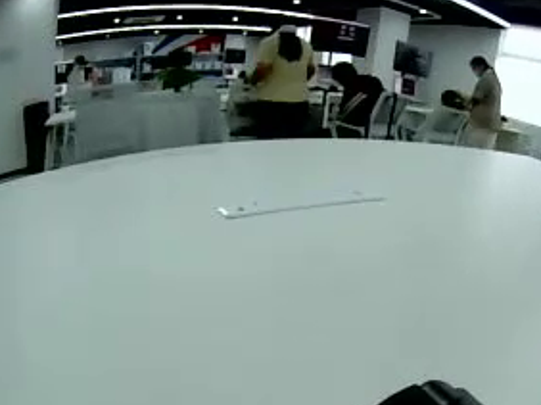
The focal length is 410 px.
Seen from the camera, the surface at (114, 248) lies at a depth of 0.503 meters.
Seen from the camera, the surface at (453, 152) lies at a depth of 1.367 meters.
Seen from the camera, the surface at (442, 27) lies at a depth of 7.109 meters.
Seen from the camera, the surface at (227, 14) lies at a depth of 7.331 meters.
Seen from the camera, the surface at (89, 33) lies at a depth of 6.842 meters.
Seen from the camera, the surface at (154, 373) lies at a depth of 0.283 meters.
